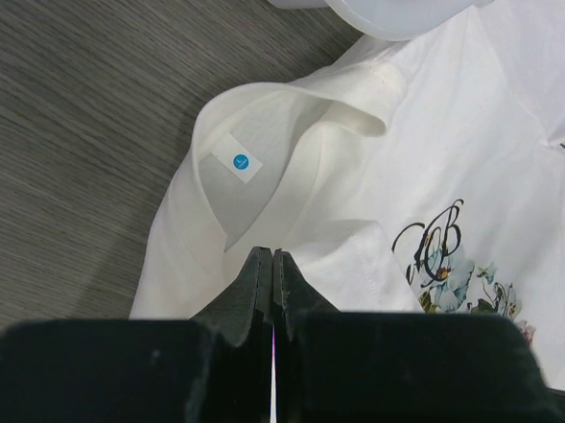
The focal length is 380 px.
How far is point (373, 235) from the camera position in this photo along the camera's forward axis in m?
0.190

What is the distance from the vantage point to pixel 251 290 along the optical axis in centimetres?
10.0

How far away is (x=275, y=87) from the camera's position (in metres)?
0.195

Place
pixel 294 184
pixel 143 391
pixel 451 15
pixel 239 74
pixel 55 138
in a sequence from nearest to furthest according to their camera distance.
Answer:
1. pixel 143 391
2. pixel 451 15
3. pixel 55 138
4. pixel 239 74
5. pixel 294 184

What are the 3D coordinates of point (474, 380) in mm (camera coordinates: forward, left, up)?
(31, -16, -14)

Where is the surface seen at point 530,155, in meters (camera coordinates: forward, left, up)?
(0.323, -0.214, 0.048)

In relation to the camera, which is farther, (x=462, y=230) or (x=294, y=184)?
(x=462, y=230)

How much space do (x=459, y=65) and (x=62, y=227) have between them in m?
0.271

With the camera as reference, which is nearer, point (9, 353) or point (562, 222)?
point (9, 353)

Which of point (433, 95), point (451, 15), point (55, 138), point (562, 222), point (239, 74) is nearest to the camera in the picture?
point (451, 15)

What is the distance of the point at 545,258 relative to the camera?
35.5 cm

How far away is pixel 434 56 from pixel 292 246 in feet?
0.501

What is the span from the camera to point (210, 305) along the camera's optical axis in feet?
0.295

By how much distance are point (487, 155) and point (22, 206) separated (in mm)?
313

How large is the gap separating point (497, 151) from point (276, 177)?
193mm

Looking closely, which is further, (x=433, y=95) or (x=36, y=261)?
(x=433, y=95)

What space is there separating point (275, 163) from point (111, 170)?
90 millimetres

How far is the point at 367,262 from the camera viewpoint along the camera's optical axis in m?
0.190

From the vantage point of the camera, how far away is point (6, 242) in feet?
0.570

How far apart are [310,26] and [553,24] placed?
217mm

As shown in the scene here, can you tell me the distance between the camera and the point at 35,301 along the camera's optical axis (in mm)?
182

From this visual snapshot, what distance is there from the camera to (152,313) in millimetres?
197

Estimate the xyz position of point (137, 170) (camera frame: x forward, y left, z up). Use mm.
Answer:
(194, 75, 21)
